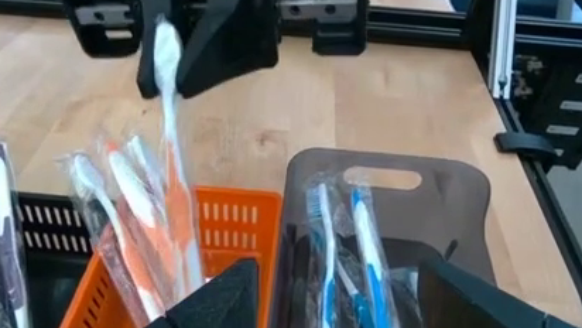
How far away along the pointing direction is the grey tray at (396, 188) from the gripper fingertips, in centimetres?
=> 22.2 centimetres
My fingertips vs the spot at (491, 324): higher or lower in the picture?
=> higher
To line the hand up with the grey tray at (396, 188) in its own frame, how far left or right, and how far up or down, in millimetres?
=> right: 65 millimetres, then down: 57 millimetres
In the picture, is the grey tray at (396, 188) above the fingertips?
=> yes
